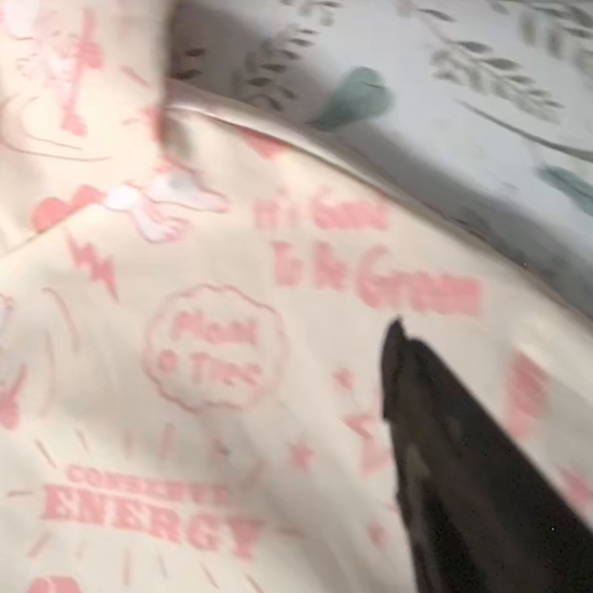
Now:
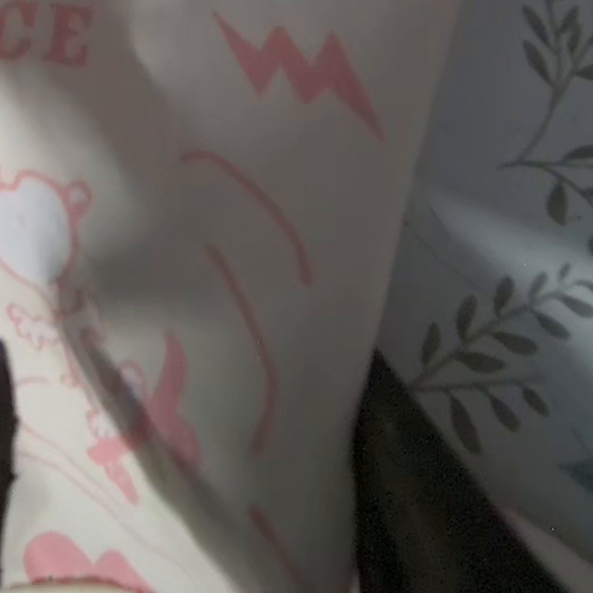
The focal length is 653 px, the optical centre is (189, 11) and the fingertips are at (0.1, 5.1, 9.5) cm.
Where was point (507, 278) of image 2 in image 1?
[266, 37]
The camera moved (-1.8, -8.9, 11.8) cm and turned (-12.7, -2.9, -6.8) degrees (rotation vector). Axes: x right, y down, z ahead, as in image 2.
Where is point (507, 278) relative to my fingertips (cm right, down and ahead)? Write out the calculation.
Match in image 1: (266, 37)
Lens distortion: small
With the camera's turn undone = (266, 37) rotated by (12.7, 2.9, 6.8) degrees = (306, -98)
Parallax in y = -98 - 278 = -376 px
Pixels from centre = -98 - 11 = -109 px
Depth = (focal length × move down - pixels from centre × move ahead) / parallax = (653 × (-8.9) - (-109) × 11.8) / (-376) = (-5811.7 - (-1286.2)) / (-376) = -4525.5 / (-376) = 12.0 cm
Right of the camera ≈ 5.9 cm
Down from the camera ≈ 4.6 cm
From the fingertips = (right, down, depth) - fingertips = (5.9, 4.6, 12.0) - (0.1, 5.1, 9.5) = (5.8, -0.5, 2.5) cm
Between the fingers? no
